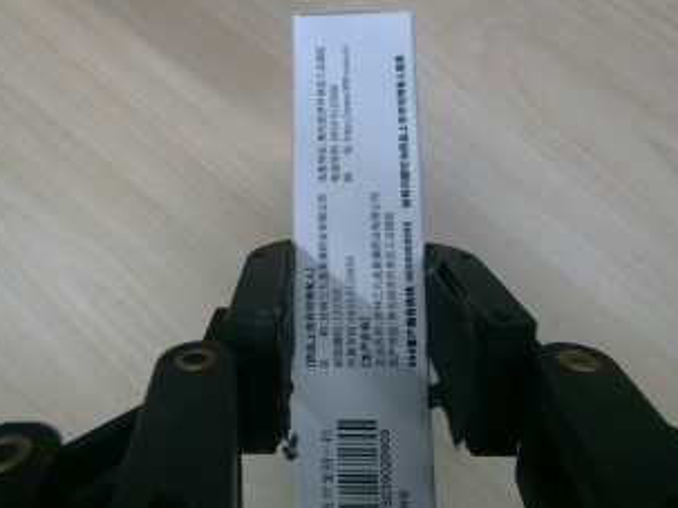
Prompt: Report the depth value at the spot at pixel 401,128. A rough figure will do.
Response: Around 0.11 m

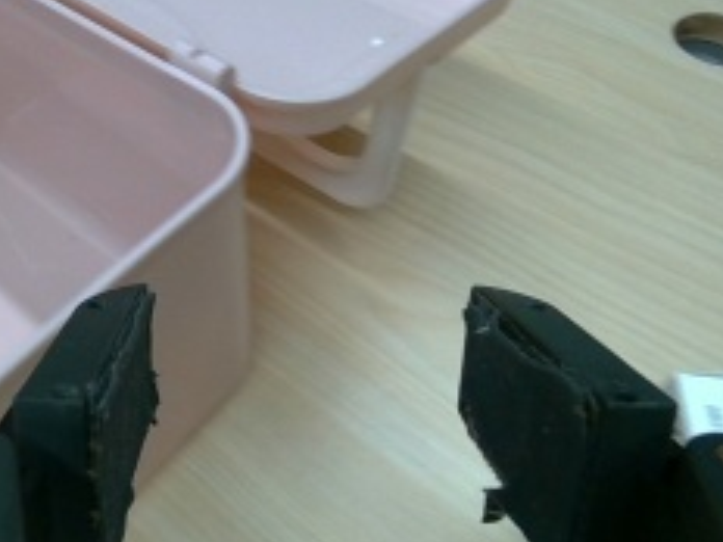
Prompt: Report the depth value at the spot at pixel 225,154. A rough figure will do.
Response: Around 0.20 m

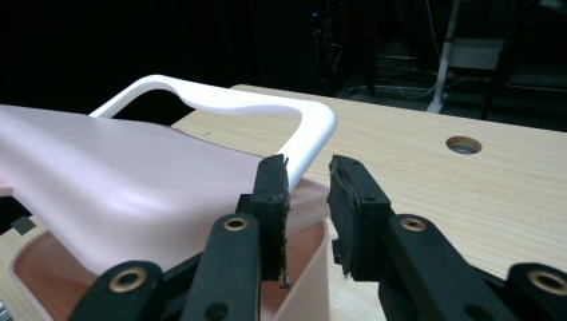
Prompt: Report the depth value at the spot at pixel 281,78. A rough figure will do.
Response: Around 1.75 m

